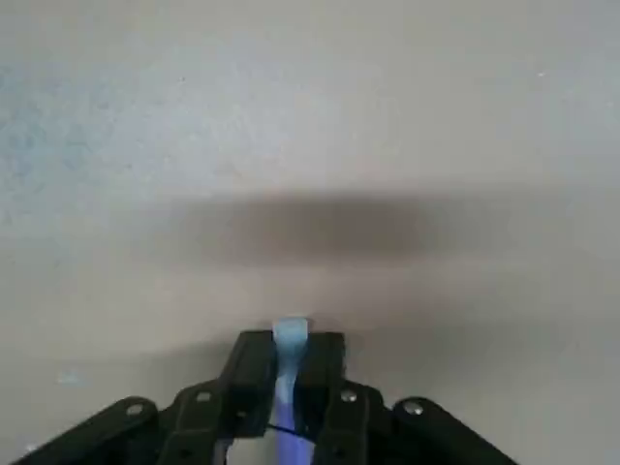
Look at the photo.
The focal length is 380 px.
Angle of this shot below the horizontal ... 82°
